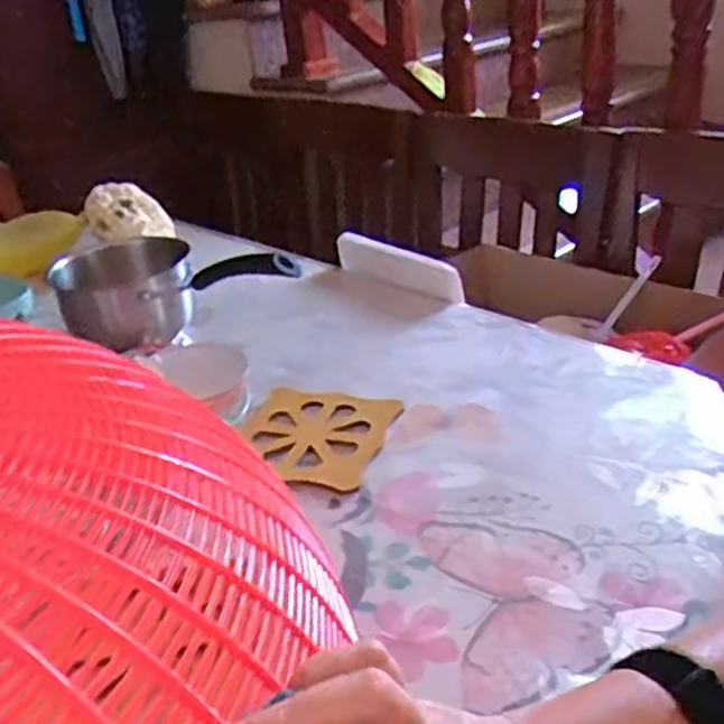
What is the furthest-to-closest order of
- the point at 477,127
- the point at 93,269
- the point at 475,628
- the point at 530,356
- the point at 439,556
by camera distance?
1. the point at 477,127
2. the point at 93,269
3. the point at 530,356
4. the point at 439,556
5. the point at 475,628

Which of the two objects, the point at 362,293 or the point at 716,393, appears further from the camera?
the point at 362,293

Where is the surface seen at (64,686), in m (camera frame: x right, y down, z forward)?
(-0.089, 0.097, 0.228)

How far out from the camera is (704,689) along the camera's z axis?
0.321 metres

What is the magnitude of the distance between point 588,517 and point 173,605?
38.7 centimetres

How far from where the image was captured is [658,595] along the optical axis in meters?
0.501

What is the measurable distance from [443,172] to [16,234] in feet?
2.397

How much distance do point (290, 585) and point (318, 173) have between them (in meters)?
1.573

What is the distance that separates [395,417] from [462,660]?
27.9cm

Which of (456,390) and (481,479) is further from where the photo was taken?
(456,390)

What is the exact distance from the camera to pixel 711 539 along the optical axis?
548mm

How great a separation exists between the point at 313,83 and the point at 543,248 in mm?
613

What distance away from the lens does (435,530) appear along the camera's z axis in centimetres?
57.6

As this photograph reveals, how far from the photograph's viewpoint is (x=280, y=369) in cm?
81.5

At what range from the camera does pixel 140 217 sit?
3.763 feet

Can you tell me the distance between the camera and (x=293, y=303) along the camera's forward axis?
913 mm

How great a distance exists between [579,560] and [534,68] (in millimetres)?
1071

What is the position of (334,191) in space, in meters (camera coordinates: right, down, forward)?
(-0.063, -0.393, 1.748)

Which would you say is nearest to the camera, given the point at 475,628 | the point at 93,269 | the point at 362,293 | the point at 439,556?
the point at 475,628

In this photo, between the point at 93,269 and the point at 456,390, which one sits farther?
the point at 93,269

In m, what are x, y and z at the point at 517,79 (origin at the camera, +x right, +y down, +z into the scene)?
(0.289, -0.528, 1.416)

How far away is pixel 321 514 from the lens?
1.978ft

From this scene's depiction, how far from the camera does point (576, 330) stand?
1.185m
